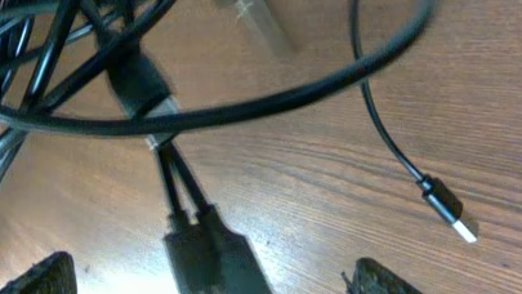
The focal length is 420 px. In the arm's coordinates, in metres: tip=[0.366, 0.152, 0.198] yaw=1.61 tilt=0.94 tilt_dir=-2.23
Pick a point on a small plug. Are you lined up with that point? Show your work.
Small plug: at (449, 208)
Going straight down, the gripper lands at: (481, 215)
Offset right in the picture ≈ -0.017 m
Offset up in the picture ≈ 0.003 m
Picture right, in the arm's axes = (cos(yaw), sin(yaw)) = (cos(1.61), sin(1.61)) = (-0.039, 0.999)
Picture up, in the arm's axes = (-sin(yaw), cos(yaw)) = (-0.999, -0.039)
Move = offset right × picture right + offset up × picture up = -0.017 × (-0.039, 0.999) + 0.003 × (-0.999, -0.039) = (-0.002, -0.017) m
Goal = tip + move = (0.366, 0.152) + (-0.002, -0.017) = (0.364, 0.135) m
Length of the move = √((-0.002)² + (-0.017)²) = 0.017 m
Lined up (within 0.02 m)? 0.017 < 0.02, so yes
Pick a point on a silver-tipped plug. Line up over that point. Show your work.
Silver-tipped plug: at (251, 14)
Going straight down, the gripper lands at: (481, 215)
Offset right in the picture ≈ -0.174 m
Offset up in the picture ≈ 0.165 m
Picture right, in the arm's axes = (cos(yaw), sin(yaw)) = (cos(1.61), sin(1.61)) = (-0.039, 0.999)
Picture up, in the arm's axes = (-sin(yaw), cos(yaw)) = (-0.999, -0.039)
Move = offset right × picture right + offset up × picture up = -0.174 × (-0.039, 0.999) + 0.165 × (-0.999, -0.039) = (-0.158, -0.180) m
Goal = tip + move = (0.366, 0.152) + (-0.158, -0.180) = (0.208, -0.028) m
Length of the move = √((-0.158)² + (-0.180)²) = 0.240 m
Lined up before the move (within 0.02 m)? 0.240 ≥ 0.02, so no
